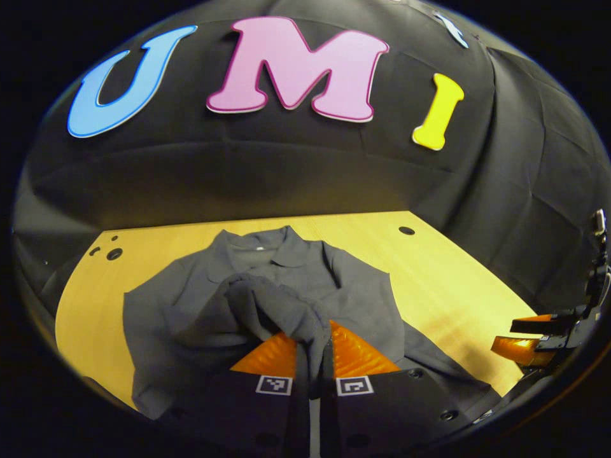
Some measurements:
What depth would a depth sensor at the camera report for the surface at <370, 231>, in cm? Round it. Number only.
53
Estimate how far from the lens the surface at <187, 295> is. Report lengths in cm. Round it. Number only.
28
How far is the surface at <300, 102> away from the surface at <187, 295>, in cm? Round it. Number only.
46
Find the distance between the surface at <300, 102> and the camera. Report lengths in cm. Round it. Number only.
34
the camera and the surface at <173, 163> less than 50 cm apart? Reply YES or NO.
YES.
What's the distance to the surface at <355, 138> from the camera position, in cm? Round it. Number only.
43
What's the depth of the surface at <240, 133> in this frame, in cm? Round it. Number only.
36
